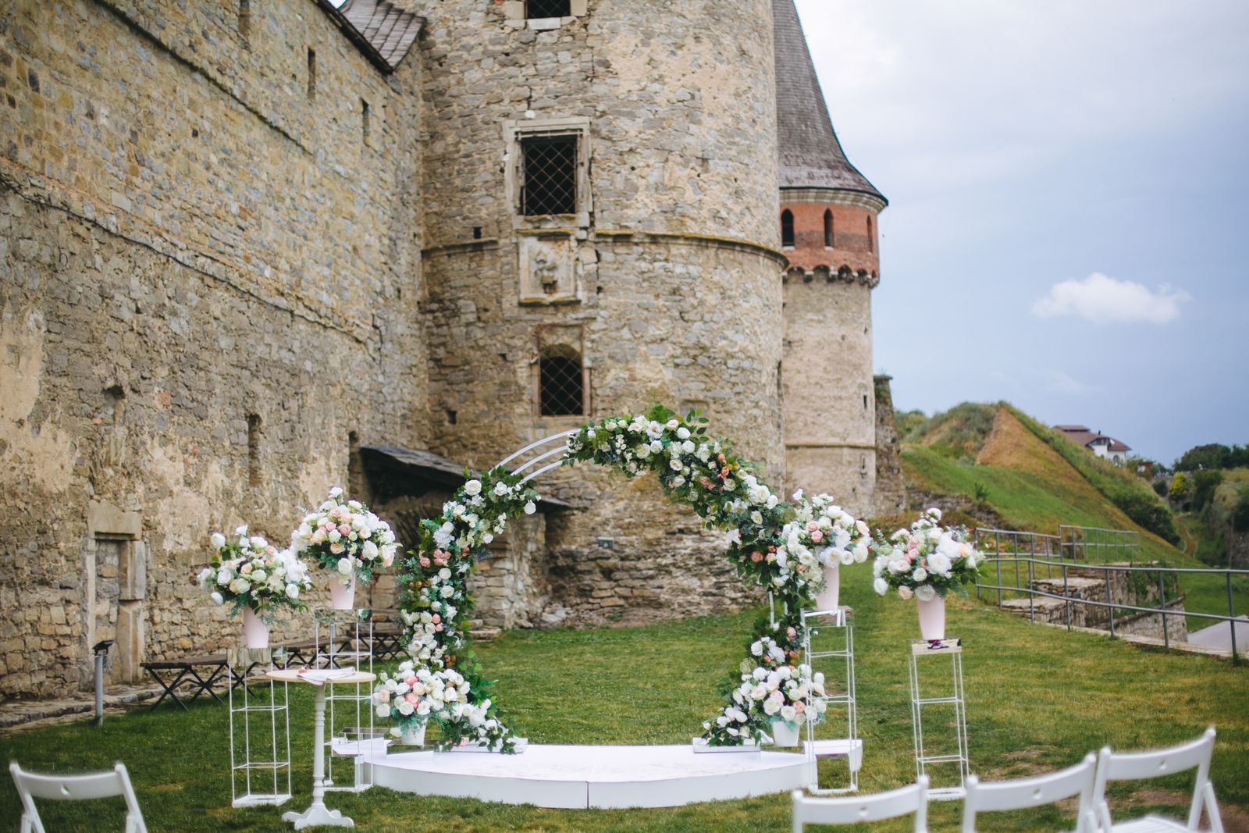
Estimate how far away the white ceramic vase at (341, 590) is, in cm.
914.1
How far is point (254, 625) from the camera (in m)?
8.719
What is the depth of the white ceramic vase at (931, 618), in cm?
876.6
